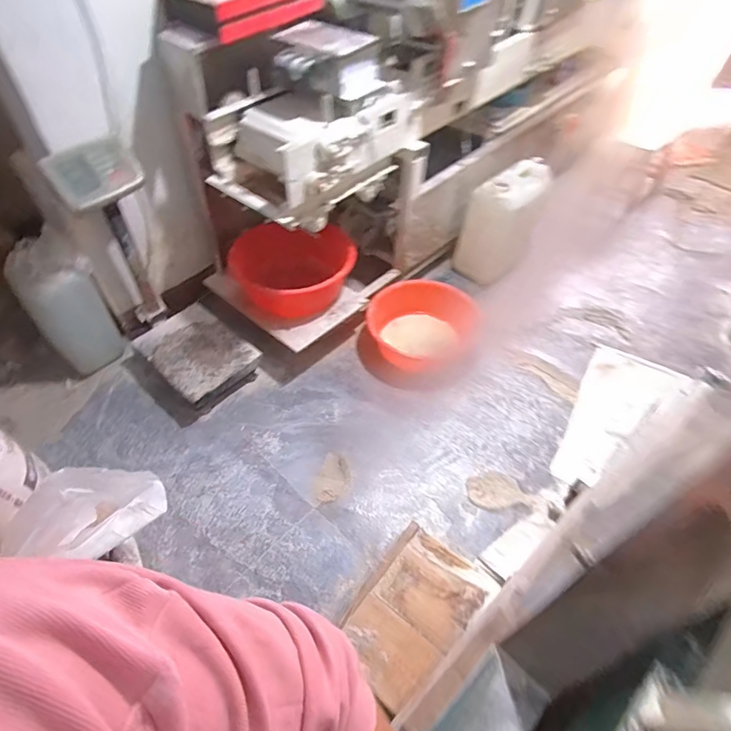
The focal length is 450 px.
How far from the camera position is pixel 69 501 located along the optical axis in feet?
3.274

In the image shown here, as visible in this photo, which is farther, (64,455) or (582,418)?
(582,418)

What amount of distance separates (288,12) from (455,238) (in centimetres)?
112.3

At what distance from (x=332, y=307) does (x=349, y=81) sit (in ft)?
2.425

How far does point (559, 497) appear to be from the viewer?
5.164 ft

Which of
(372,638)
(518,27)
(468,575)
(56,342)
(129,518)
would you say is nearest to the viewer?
(129,518)

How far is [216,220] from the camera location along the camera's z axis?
1.872m

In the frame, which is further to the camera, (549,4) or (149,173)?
(549,4)

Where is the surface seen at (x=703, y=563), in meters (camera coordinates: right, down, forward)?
(0.347, 0.209, 0.498)

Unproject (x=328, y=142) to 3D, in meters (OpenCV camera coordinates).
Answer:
(-0.116, -0.629, 1.355)

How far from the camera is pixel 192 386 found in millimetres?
1615

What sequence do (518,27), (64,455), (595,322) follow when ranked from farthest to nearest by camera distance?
(595,322)
(518,27)
(64,455)

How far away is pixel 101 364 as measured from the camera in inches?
72.43

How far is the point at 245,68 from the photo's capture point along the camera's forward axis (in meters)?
1.552

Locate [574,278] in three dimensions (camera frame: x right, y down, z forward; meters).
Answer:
(0.988, -0.402, 2.370)

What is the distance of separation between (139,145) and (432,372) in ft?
4.473

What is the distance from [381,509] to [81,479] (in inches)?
35.87

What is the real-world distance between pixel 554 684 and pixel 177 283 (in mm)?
1884

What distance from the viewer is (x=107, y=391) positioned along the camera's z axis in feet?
5.676

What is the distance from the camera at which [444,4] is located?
1.395m

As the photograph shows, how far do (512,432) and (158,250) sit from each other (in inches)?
62.53

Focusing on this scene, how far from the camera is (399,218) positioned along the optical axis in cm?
191.3

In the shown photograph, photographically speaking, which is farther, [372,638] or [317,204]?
[317,204]
